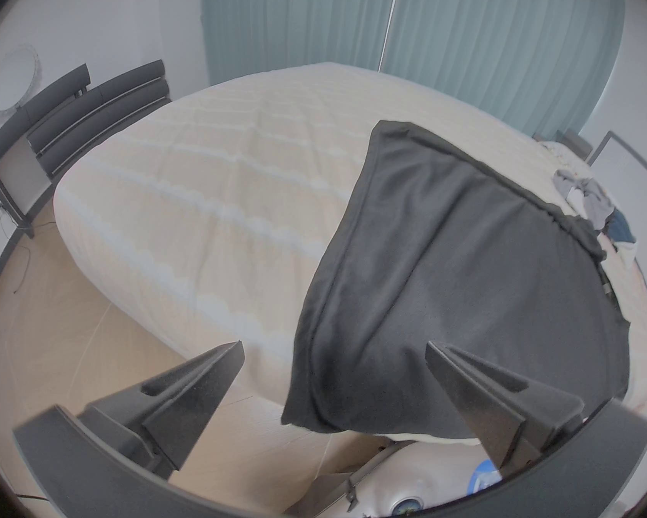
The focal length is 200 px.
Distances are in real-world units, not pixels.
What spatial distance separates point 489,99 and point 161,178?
183.6 centimetres

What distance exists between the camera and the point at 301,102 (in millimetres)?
341

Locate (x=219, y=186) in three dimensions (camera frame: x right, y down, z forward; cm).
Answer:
(-10.9, -7.4, 18.5)

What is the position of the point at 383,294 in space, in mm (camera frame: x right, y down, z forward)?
(42, 26, 138)

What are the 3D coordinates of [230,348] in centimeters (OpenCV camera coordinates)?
(-4.4, 4.2, 8.5)

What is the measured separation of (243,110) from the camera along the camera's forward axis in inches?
11.90

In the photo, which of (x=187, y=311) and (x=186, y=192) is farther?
(x=186, y=192)

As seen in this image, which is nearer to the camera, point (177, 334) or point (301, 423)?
point (301, 423)

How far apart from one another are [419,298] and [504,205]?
0.23 m

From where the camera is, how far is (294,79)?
19.51 inches

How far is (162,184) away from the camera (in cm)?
18.2

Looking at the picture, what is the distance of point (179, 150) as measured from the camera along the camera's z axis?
0.730 ft

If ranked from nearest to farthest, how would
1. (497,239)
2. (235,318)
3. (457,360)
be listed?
(457,360)
(235,318)
(497,239)

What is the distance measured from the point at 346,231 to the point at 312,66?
1.10m

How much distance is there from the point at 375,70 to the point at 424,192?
1546 mm

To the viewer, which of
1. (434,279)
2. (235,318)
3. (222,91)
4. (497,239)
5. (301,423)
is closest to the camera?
(301,423)

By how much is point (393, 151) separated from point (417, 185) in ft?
0.26

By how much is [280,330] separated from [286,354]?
15 millimetres

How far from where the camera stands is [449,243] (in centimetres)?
16.3

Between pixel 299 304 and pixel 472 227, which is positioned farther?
pixel 472 227

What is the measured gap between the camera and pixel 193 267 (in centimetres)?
13.6

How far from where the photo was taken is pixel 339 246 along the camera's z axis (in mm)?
157

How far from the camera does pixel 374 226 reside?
16.8 centimetres
